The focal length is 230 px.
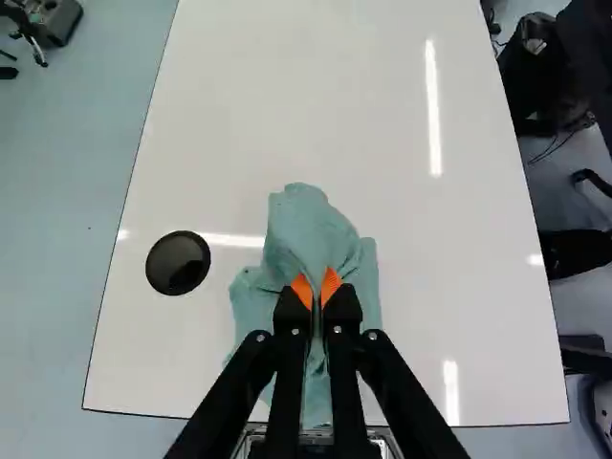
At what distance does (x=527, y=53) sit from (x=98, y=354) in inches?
64.19

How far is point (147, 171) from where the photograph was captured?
346 mm

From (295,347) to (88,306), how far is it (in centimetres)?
138.0

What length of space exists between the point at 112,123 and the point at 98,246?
686 millimetres

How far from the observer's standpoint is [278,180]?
1.112 feet

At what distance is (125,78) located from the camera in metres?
1.288

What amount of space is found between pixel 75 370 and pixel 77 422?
0.210 m

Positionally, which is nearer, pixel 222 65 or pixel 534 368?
pixel 534 368

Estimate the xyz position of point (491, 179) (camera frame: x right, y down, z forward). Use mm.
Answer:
(266, -89, 340)

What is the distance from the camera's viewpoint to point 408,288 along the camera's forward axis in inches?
11.67

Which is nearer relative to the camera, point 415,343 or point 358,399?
point 358,399

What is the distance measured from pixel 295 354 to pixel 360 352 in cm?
3.4

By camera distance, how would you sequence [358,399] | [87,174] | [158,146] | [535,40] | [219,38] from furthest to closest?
1. [87,174]
2. [535,40]
3. [219,38]
4. [158,146]
5. [358,399]

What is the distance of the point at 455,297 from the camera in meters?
0.293

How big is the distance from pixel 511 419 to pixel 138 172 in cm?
59.6

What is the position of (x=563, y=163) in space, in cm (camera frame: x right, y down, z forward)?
(137.5, -41.7, 122.2)

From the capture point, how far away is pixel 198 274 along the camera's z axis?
302 millimetres

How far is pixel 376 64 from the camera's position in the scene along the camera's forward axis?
394mm

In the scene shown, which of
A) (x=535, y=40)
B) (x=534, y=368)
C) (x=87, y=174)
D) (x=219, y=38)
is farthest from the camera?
(x=87, y=174)

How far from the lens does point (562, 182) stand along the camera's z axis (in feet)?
3.917

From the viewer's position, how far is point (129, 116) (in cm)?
123.1

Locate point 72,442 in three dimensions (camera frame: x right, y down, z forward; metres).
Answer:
(-1.017, 0.854, 0.884)

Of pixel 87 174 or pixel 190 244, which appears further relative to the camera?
pixel 87 174
